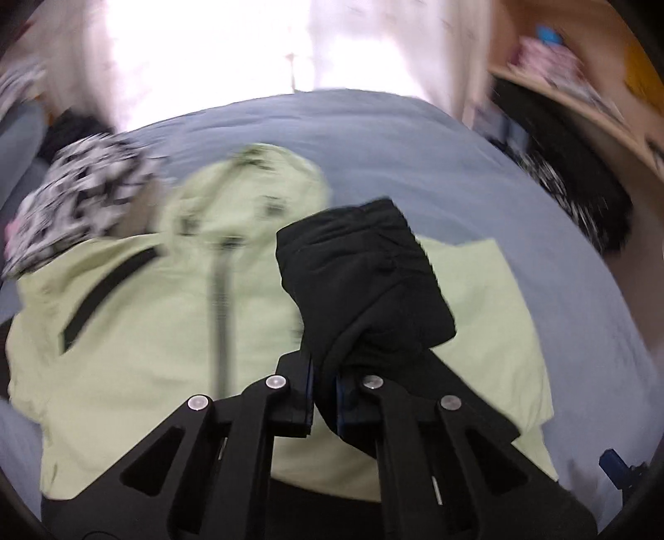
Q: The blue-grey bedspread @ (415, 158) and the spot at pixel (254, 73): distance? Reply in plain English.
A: 1148 mm
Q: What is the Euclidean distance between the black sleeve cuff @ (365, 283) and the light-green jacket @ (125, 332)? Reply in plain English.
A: Around 270 mm, point to point.
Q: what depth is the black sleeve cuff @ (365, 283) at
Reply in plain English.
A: 108 mm.
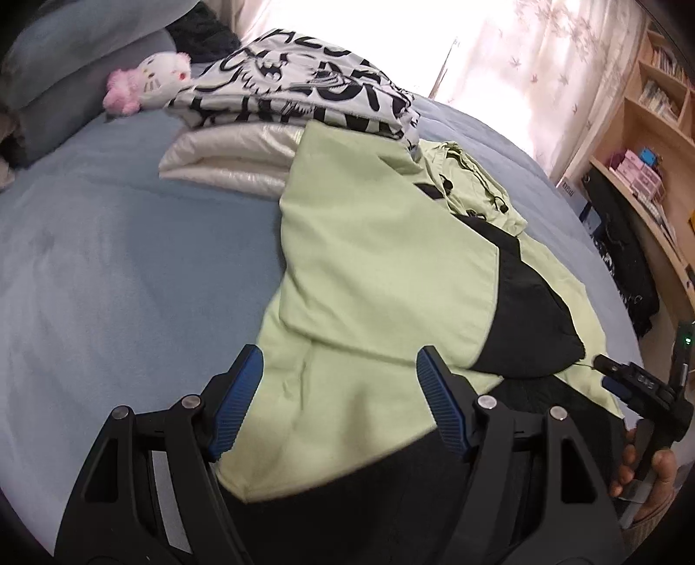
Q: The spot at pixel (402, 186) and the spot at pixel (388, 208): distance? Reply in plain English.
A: 35 mm
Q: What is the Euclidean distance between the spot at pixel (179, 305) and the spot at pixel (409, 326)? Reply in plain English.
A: Around 196 mm, point to point.
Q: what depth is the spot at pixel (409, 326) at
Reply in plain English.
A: 222 mm.
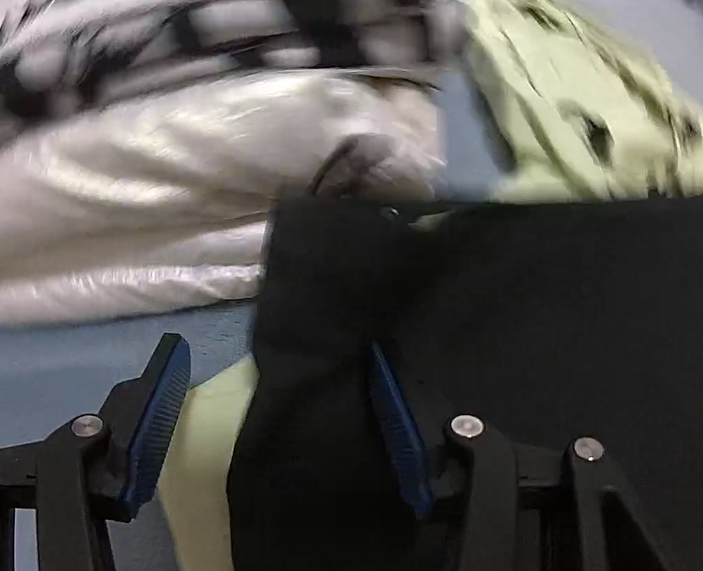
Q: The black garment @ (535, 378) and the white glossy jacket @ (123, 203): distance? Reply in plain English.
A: 152 mm
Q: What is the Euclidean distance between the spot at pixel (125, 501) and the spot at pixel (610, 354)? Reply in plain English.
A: Around 169 mm, point to point.
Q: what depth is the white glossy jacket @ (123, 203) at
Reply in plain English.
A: 121 mm.
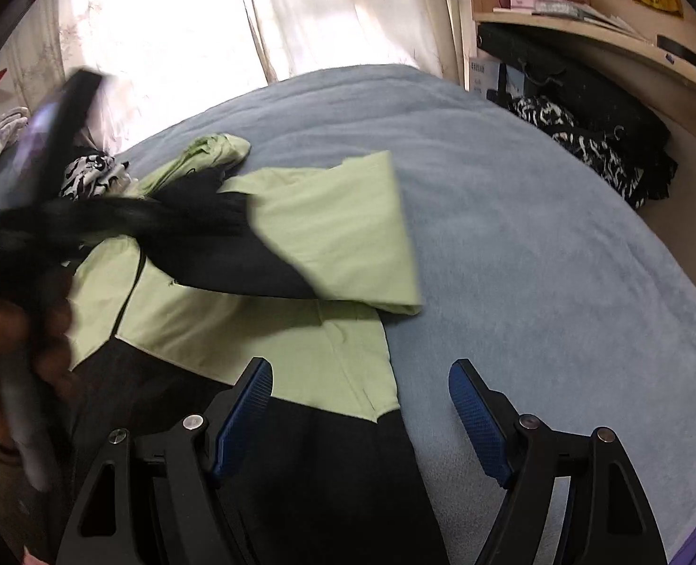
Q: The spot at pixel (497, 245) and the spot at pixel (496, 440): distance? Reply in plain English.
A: 211 mm
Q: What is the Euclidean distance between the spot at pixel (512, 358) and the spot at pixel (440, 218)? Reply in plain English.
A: Around 156 mm, point to point.
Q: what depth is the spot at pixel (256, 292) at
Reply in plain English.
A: 200 mm.
